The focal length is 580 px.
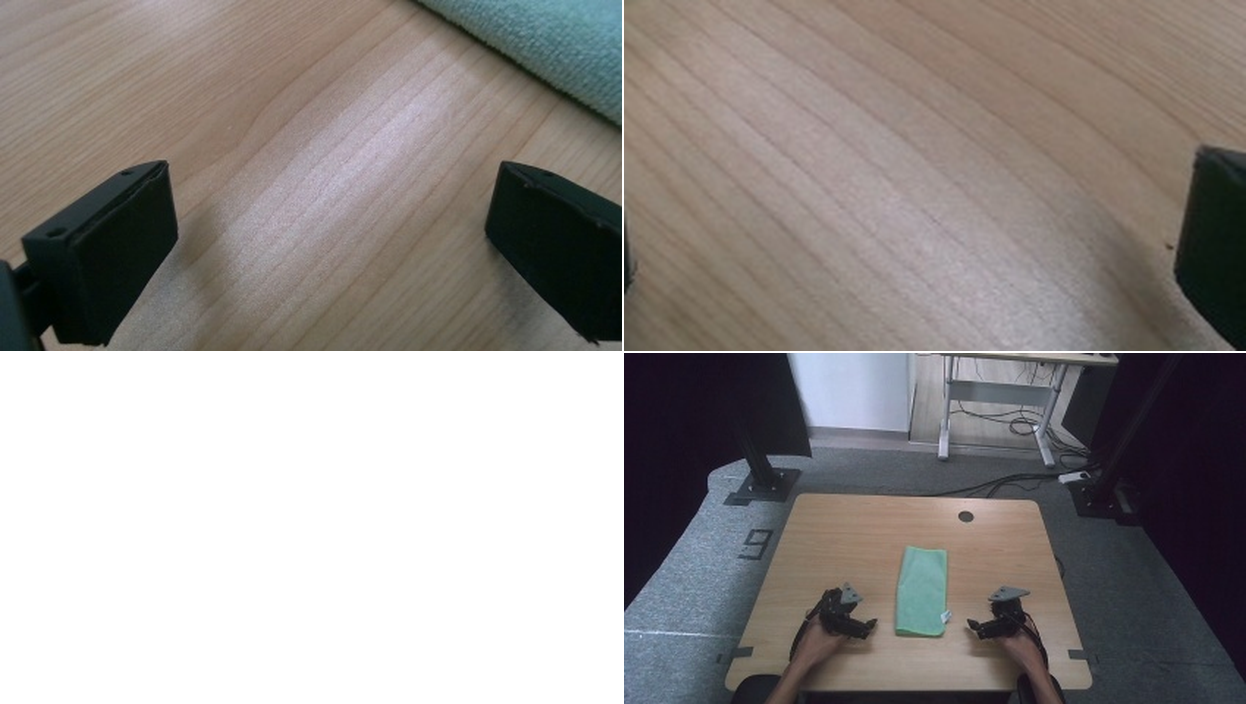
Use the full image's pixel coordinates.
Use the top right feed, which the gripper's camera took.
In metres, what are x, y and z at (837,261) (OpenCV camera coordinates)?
(-0.018, 0.016, 0.108)

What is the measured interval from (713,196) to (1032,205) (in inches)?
2.44

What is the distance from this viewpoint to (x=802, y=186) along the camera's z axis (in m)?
0.113

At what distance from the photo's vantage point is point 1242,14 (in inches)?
5.53

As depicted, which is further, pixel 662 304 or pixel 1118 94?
pixel 1118 94

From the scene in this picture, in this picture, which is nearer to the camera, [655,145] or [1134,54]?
[655,145]

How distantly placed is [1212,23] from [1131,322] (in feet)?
0.237

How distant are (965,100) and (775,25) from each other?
46mm

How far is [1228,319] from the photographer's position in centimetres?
8.5

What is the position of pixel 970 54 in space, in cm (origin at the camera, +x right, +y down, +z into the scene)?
(0.8, -2.7, 12.9)

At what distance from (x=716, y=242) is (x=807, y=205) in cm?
1.9

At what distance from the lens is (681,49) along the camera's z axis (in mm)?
122

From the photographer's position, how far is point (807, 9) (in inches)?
5.10

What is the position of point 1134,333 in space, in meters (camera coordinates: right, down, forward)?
(0.034, 0.027, 0.110)

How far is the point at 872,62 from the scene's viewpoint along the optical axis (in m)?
0.126

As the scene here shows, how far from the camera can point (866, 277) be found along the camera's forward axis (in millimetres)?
108

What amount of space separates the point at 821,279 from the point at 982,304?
29 mm

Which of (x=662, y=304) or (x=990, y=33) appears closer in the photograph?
(x=662, y=304)

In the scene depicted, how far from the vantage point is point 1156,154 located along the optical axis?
124 millimetres

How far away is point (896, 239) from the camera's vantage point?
0.111m

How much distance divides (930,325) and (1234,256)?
0.048 metres
